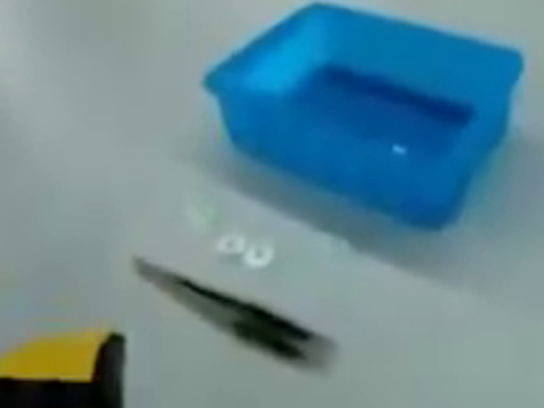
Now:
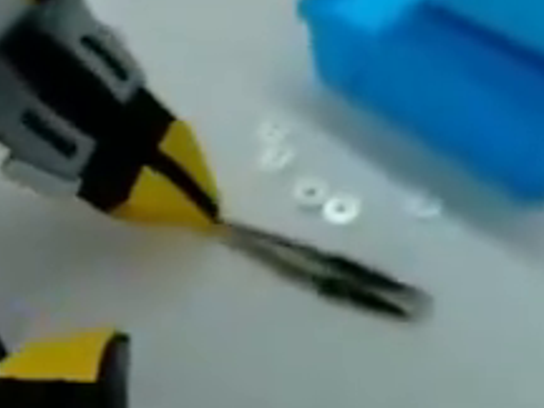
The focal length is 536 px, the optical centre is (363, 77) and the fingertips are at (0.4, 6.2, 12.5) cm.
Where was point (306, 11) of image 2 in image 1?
[213, 86]
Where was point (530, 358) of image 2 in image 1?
[447, 368]
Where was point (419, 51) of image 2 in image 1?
[321, 110]
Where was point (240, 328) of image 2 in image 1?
[175, 368]
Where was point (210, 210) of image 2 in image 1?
[140, 267]
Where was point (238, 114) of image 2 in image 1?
[160, 183]
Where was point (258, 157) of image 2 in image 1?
[181, 218]
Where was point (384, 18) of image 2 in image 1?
[286, 84]
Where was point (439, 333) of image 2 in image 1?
[352, 365]
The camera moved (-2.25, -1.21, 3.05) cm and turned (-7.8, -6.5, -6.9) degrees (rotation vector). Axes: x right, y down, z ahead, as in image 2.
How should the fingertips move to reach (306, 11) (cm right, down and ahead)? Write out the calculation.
Match in image 1: (213, 86)
Lens distortion: too large to triangulate
Estimated depth: about 29.5 cm
Right of the camera = (x - centre x) * depth / focal length = (306 - 363) * 29.5 / 536 = -3.1 cm
Down from the camera = (y - centre y) * depth / focal length = (11 - 77) * 29.5 / 536 = -3.6 cm
From the fingertips = (right, down, depth) - fingertips = (-3.1, -3.6, 29.5) - (0.4, 6.2, 12.5) = (-3.5, -9.8, 17.0) cm
Between the fingers? no
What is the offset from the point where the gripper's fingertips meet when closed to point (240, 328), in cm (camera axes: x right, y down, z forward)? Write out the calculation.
Match in image 1: (175, 368)
Lens distortion: too large to triangulate
Estimated depth: about 21.0 cm
Right of the camera: about -5.3 cm
Down from the camera: about 10.9 cm
From the fingertips = (right, down, depth) - fingertips = (-5.3, 10.9, 21.0) - (0.4, 6.2, 12.5) = (-5.7, 4.7, 8.5) cm
Between the fingers? no
